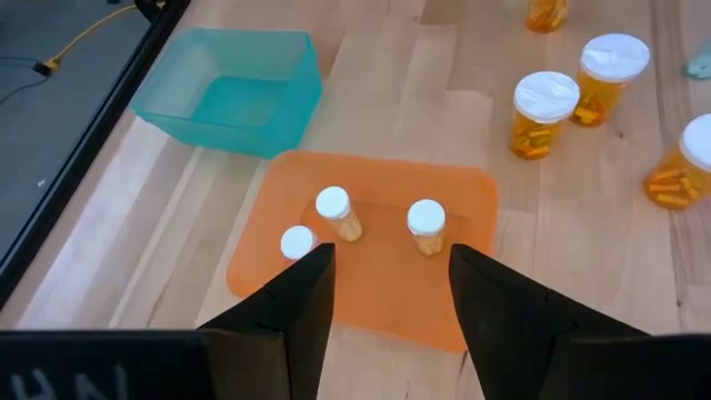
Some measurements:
The depth at the round white cap located at <426, 215> is 26 centimeters.
The distance separating the orange bin located at <393, 293> from the fingertips is 21 centimeters.
In this image, the depth of the bottle located at <547, 95> is roughly 28 centimeters.
The sideways correction needed to align the end effector with the round white cap located at <426, 215> is 4 centimeters right.
Measured against the claw, the bottle located at <547, 95> lies right.
